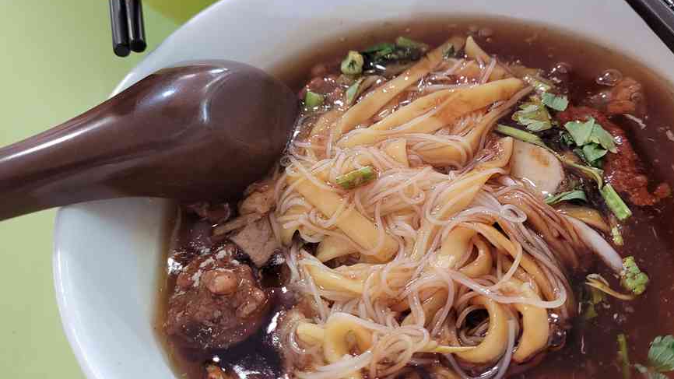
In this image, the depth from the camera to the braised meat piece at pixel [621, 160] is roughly 24.2cm.
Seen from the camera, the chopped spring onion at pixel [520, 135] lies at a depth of 24.9cm.
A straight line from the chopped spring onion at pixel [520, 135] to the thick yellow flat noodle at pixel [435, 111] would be 2.7cm long.
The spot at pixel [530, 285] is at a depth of 22.0cm.
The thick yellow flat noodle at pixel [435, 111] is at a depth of 25.1cm.
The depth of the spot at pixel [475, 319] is 22.5cm.
